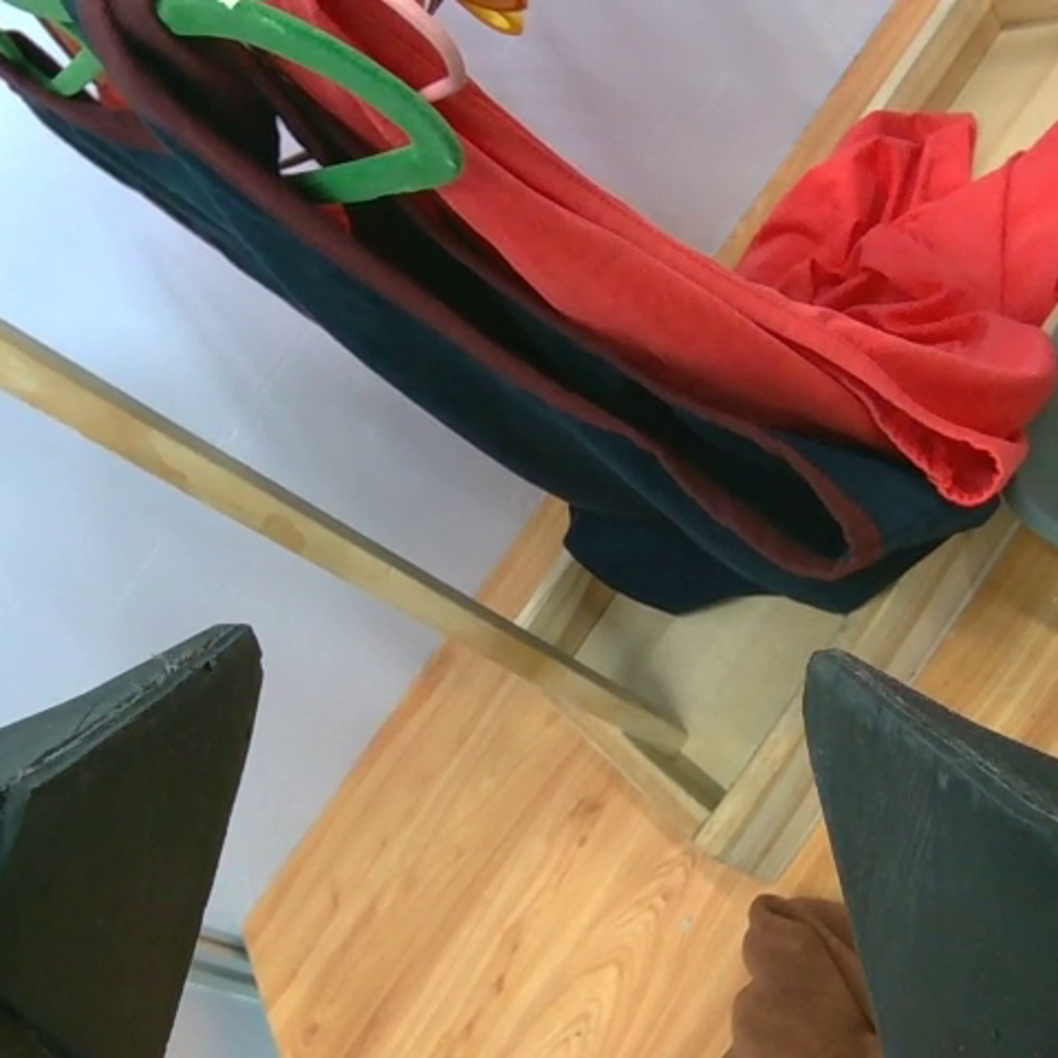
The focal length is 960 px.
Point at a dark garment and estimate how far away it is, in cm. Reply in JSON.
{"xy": [726, 508], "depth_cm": 33.2}
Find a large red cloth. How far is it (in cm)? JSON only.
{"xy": [869, 340], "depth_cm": 32.7}
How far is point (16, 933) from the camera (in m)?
0.081
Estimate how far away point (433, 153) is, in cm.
21.4
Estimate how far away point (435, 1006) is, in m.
0.591
